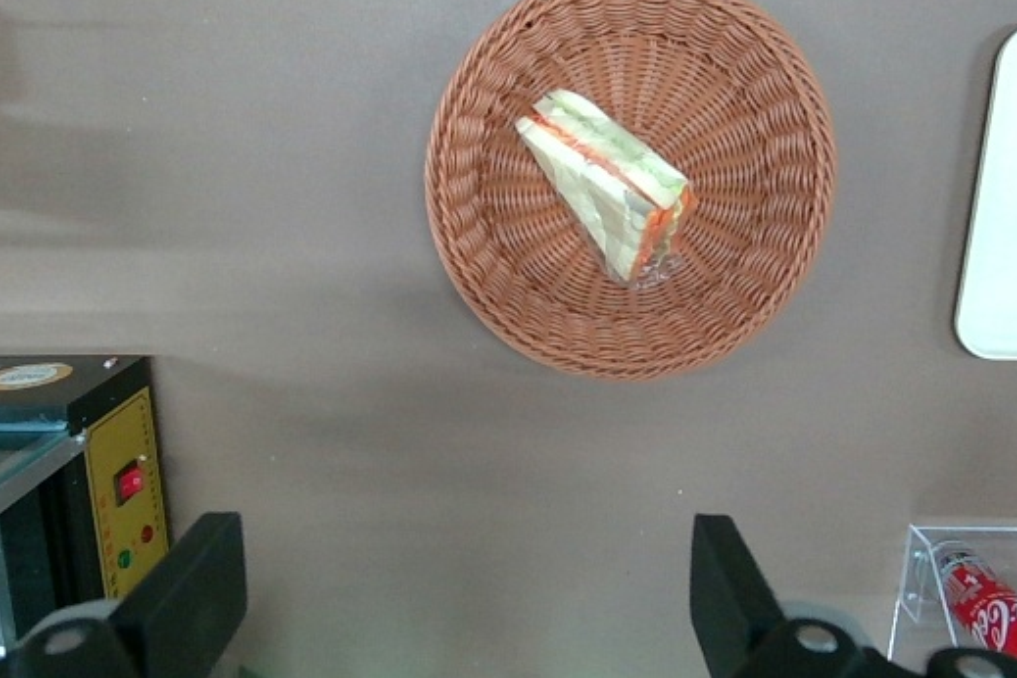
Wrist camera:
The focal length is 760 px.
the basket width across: 29.2 cm.
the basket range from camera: 56.6 cm.
